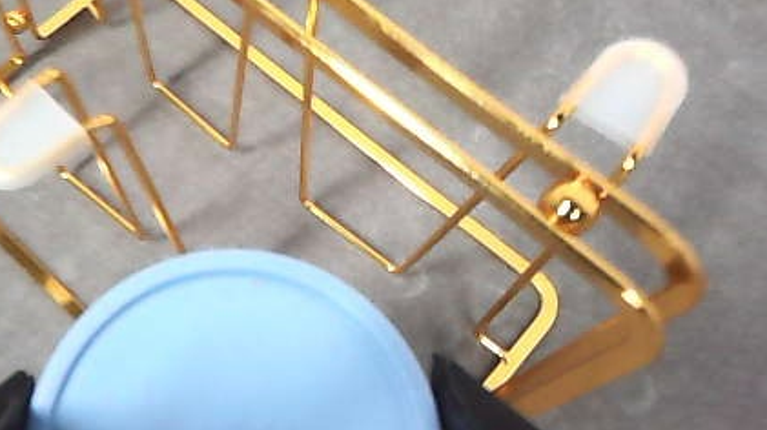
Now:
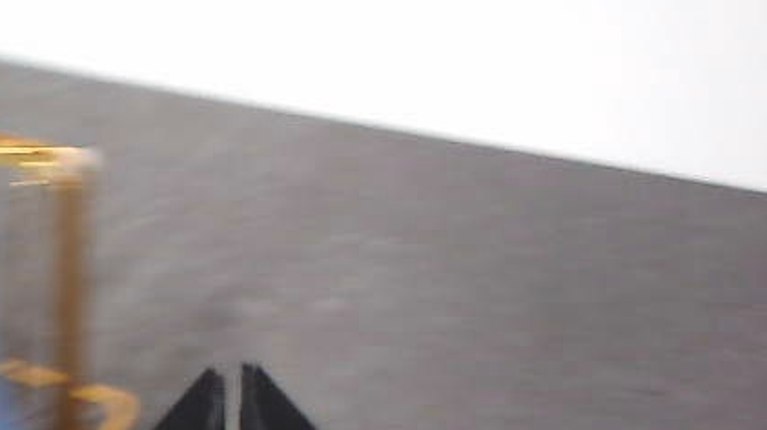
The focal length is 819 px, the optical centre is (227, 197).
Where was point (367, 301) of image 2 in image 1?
hidden
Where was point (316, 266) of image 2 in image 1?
hidden
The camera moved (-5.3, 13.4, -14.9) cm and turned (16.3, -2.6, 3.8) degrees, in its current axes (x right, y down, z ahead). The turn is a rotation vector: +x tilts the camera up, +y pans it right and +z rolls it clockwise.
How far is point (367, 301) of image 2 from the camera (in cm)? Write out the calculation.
Match in image 1: hidden, so can't triangulate
Depth ~ 45.9 cm
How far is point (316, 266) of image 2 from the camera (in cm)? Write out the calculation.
Match in image 1: hidden, so can't triangulate
Depth ~ 48.6 cm
